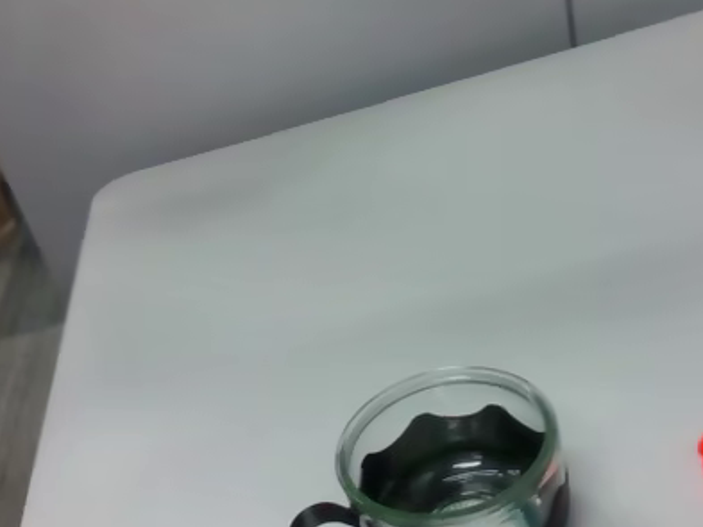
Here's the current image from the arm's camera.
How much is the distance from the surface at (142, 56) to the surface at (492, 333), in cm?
Close to 36.2 cm.
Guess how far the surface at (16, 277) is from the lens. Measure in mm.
2314 mm or so.
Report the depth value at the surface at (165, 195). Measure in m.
Somewhere near 0.687 m.
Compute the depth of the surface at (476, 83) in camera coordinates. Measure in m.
Close to 0.703 m.
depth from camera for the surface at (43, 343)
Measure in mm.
The camera is 2060 mm from the surface at (43, 343).
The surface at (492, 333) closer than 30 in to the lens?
yep
